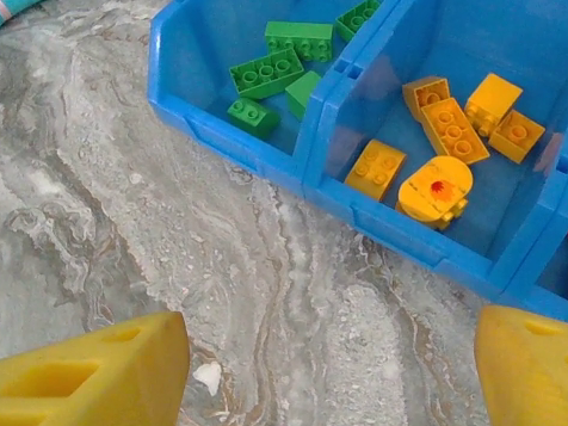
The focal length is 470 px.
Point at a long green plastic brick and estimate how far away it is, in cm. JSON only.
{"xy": [308, 38], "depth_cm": 43.7}
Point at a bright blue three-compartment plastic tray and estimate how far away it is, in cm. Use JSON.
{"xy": [470, 8], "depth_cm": 40.7}
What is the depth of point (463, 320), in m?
0.34
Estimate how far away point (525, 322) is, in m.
0.08
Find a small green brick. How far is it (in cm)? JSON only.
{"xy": [249, 116], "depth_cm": 39.5}
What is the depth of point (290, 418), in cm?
31.1
